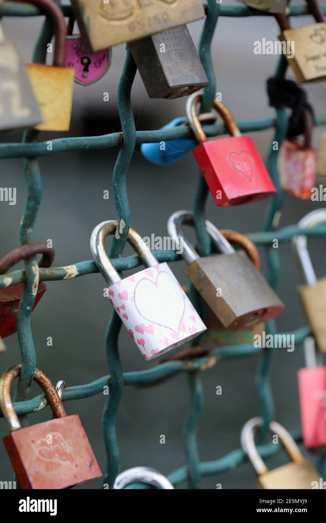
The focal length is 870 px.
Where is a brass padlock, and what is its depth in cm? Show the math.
Location: (227, 278)
Opposite edges: (170, 216), (265, 320)
Size in the image = sqrt((265 - 170)^2 + (320 - 216)^2) = 141 px
Real size: about 7.1 cm
Depth = focal length * real size / size in the image = 870 * 7.1 / 141 = 43.8 cm
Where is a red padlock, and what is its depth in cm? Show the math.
Location: (229, 160)
Opposite edges: (189, 96), (253, 200)
Size in the image = sqrt((253 - 189)^2 + (200 - 96)^2) = 122 px
Real size: about 6.1 cm
Depth = focal length * real size / size in the image = 870 * 6.1 / 122 = 43.5 cm
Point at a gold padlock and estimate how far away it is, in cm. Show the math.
Location: (284, 473)
Opposite edges: (244, 426), (310, 488)
Size in the image = sqrt((310 - 244)^2 + (488 - 426)^2) = 91 px
Real size: about 5.2 cm
Depth = focal length * real size / size in the image = 870 * 5.2 / 91 = 49.7 cm
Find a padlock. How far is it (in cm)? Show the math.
Location: (147, 297)
Opposite edges: (98, 225), (179, 344)
Size in the image = sqrt((179 - 98)^2 + (344 - 225)^2) = 144 px
Real size: about 6.6 cm
Depth = focal length * real size / size in the image = 870 * 6.6 / 144 = 39.9 cm
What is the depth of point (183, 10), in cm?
37.2
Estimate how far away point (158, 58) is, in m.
0.38
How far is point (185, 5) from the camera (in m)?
0.37
